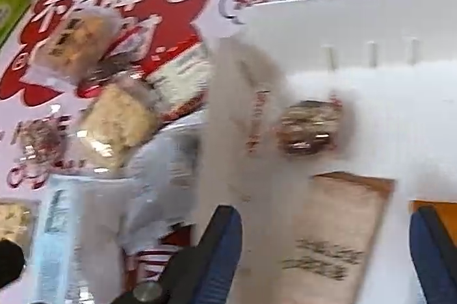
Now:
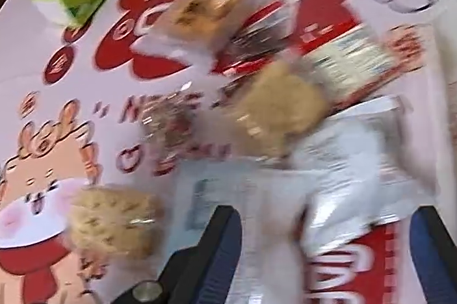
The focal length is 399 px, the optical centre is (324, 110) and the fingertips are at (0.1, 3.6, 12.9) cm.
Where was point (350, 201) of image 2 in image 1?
[154, 205]
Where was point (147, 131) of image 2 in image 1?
[27, 151]
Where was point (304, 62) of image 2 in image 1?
[142, 82]
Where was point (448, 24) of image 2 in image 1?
[253, 36]
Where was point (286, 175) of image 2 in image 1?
[115, 183]
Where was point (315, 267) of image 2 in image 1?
[142, 265]
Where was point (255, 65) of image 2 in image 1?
[101, 88]
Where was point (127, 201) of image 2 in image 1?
[6, 211]
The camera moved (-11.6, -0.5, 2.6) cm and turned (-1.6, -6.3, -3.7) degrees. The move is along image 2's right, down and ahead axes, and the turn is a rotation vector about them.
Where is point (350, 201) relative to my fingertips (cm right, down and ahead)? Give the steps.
Match in image 1: (154, 205)
Lens distortion: too large to triangulate
Depth by eye ≈ 25.3 cm
Right of the camera = (x - centre x) × depth / focal length = (350 - 324) × 25.3 / 399 = 1.6 cm
Down from the camera = (y - centre y) × depth / focal length = (201 - 110) × 25.3 / 399 = 5.8 cm
From the fingertips = (right, down, depth) - fingertips = (1.6, 5.8, 25.3) - (0.1, 3.6, 12.9) = (1.5, 2.2, 12.4) cm
If I closed now, would that point be between the fingertips? no
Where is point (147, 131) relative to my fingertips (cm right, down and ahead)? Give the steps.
Match in image 1: (27, 151)
Lens distortion: too large to triangulate
Depth by eye ≈ 32.9 cm
Right of the camera ≈ -15.7 cm
Down from the camera ≈ 1.8 cm
From the fingertips = (right, down, depth) - fingertips = (-15.7, 1.8, 32.9) - (0.1, 3.6, 12.9) = (-15.8, -1.8, 20.0) cm
If I closed now, would that point be between the fingertips? no
